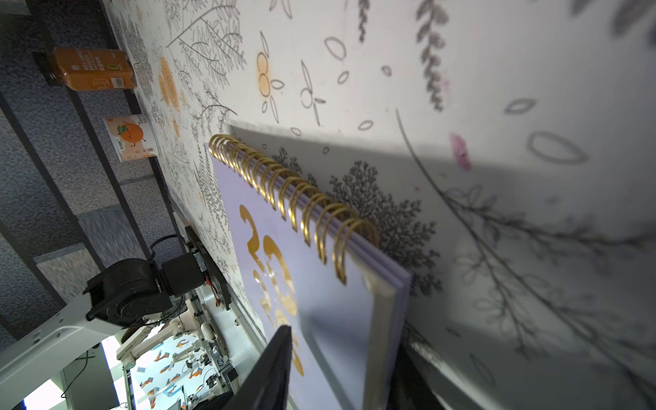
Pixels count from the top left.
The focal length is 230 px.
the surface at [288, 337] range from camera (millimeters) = 91
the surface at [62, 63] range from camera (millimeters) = 334
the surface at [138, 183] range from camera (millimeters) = 578
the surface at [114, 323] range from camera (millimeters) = 334
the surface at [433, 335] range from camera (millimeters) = 77
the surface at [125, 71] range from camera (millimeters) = 378
